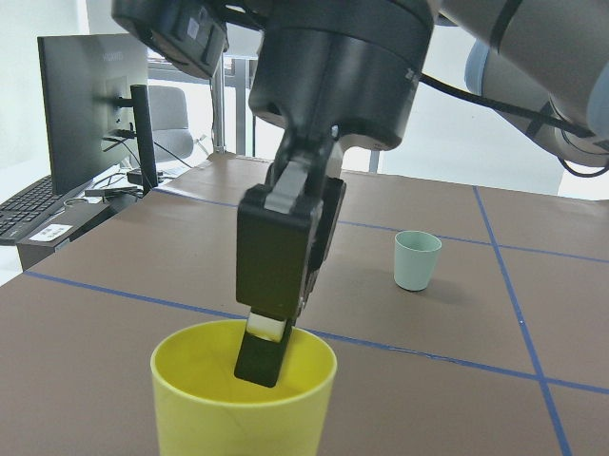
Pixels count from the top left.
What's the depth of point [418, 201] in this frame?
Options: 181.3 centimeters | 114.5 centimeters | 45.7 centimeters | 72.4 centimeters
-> 114.5 centimeters
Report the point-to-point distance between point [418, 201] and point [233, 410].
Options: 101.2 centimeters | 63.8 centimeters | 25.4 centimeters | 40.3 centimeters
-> 101.2 centimeters
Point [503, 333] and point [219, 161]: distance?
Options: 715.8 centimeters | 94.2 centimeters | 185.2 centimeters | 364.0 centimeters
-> 94.2 centimeters
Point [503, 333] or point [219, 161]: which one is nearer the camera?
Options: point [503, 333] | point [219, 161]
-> point [503, 333]
